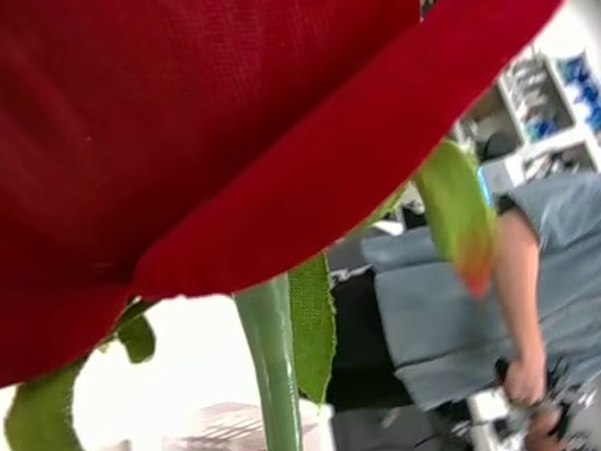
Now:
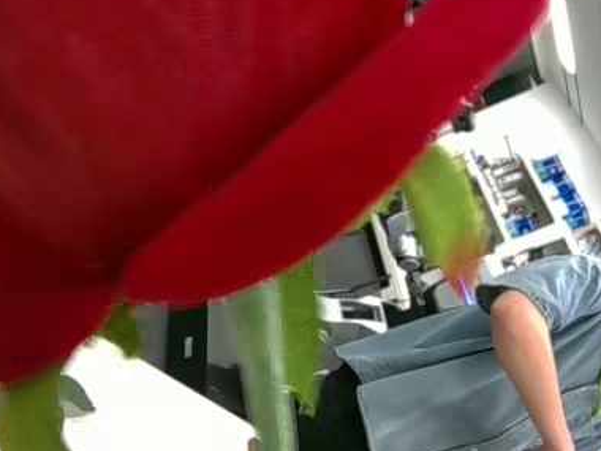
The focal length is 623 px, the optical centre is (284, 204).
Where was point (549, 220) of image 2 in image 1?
[571, 123]
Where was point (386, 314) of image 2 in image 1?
[404, 215]
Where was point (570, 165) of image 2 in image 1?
[595, 65]
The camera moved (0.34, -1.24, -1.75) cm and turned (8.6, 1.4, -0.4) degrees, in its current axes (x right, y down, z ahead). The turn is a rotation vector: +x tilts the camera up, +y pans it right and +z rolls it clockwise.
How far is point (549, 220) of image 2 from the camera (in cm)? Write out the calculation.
Match in image 1: (571, 123)
Lens distortion: small
With the camera's turn undone = (571, 123) rotated by (-8.6, -1.4, 0.4) degrees = (551, 219)
Parallax in x = 551 − 549 = 2 px, too small to triangulate
Depth ≈ 591.8 cm
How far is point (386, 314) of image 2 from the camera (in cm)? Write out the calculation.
Match in image 1: (404, 215)
Lens distortion: small
With the camera's turn undone = (404, 215) rotated by (-8.6, -1.4, 0.4) degrees = (389, 310)
Parallax in y = 310 − 314 = -4 px, too small to triangulate
Depth ≈ 232.5 cm
